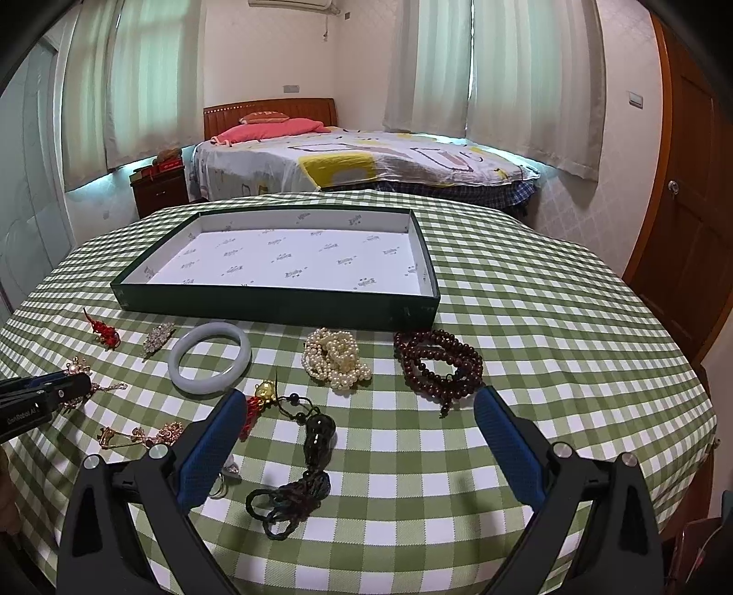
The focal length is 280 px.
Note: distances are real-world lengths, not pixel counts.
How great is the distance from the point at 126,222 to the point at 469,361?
2.793m

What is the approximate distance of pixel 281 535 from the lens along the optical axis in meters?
0.099

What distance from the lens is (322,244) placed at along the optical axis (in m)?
0.341

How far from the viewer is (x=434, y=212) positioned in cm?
44.4

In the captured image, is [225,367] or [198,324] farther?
[198,324]

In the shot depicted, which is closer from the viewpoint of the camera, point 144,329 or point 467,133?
point 144,329

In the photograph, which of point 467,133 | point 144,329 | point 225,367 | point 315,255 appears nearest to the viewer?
point 225,367

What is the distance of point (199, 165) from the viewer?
1610 millimetres

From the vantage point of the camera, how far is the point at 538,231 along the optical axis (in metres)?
1.418

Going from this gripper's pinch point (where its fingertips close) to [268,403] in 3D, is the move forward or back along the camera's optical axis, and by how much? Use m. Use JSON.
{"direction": "forward", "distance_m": 0.035}

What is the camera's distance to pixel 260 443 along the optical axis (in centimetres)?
14.4

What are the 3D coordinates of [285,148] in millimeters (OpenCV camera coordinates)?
(-227, -516, 749)

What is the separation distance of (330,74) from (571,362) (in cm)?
327.3

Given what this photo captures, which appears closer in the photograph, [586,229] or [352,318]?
[352,318]

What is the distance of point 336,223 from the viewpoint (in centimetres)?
37.7

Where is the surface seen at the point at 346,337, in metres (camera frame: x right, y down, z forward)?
(-0.008, 0.015, 0.183)

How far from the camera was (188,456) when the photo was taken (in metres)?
0.064

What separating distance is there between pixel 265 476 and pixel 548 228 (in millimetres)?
1826

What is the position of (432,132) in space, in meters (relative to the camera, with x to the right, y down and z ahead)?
(0.523, -1.274, 1.622)

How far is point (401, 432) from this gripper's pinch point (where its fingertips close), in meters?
0.048

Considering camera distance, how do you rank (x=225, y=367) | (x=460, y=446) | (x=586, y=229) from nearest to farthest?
(x=460, y=446) → (x=225, y=367) → (x=586, y=229)

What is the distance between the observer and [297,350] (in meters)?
0.204

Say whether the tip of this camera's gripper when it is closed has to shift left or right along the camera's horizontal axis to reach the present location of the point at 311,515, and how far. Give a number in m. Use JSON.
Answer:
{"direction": "left", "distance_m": 0.024}

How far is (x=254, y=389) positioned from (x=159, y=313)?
0.493ft

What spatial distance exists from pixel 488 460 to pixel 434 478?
35 mm

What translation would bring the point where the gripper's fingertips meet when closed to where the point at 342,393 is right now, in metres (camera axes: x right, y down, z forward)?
(-0.011, 0.015, 0.047)

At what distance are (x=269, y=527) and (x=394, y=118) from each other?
94.88 inches
